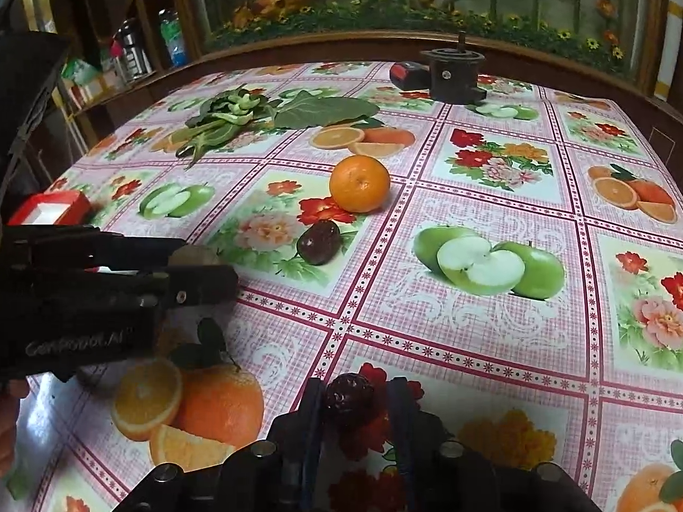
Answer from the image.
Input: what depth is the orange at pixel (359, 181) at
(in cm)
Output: Around 17.4 centimetres.
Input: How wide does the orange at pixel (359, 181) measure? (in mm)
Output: Around 35 millimetres.
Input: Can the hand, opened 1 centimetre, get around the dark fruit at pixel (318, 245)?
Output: Nope.
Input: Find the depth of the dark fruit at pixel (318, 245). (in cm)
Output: Around 16.0 centimetres.
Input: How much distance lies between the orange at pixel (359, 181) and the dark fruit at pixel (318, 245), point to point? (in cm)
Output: Around 4.7 centimetres.
